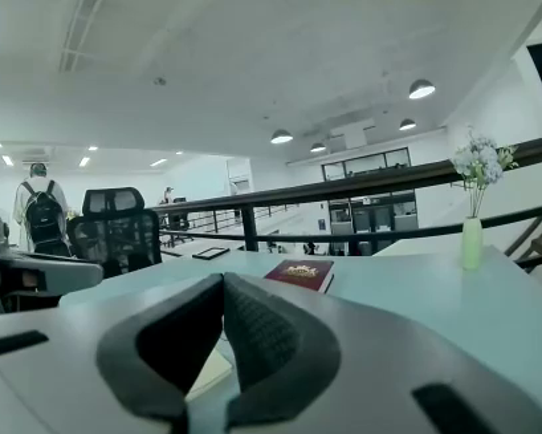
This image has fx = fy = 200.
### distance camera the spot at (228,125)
Roughly 4.27 m

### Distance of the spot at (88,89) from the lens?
Roughly 1.85 m

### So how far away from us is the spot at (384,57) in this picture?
Roughly 3.10 m

